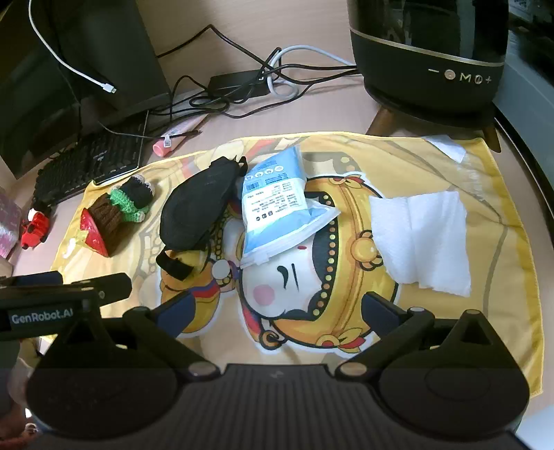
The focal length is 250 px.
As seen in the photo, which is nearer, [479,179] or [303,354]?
[303,354]

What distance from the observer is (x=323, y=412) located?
0.133 ft

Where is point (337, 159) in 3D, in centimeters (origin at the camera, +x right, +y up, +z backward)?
(7.7, 9.1, -30.7)

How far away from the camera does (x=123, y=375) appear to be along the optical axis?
0.151 feet

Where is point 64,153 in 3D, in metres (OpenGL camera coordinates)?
(-0.517, 0.193, -0.453)

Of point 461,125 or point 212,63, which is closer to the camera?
point 461,125

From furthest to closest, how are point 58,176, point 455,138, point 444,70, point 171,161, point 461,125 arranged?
point 58,176 > point 171,161 > point 455,138 > point 461,125 > point 444,70

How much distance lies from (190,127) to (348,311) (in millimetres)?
387

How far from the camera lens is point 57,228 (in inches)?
15.67

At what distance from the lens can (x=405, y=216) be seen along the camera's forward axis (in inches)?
9.21

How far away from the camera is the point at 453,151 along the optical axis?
269 mm

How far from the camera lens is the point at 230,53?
40.6 cm

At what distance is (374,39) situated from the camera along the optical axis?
0.197m

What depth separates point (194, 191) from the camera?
296mm

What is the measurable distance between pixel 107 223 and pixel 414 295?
0.356 m

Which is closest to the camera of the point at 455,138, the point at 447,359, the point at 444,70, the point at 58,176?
the point at 447,359

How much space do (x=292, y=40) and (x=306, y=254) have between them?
39.5cm

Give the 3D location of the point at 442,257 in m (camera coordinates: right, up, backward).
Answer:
(0.144, -0.022, -0.188)

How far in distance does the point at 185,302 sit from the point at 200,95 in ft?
1.525

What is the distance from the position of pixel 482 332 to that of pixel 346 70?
45.3cm

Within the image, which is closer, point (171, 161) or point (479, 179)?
point (479, 179)

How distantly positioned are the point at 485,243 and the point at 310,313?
0.197 meters

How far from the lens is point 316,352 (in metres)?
0.197
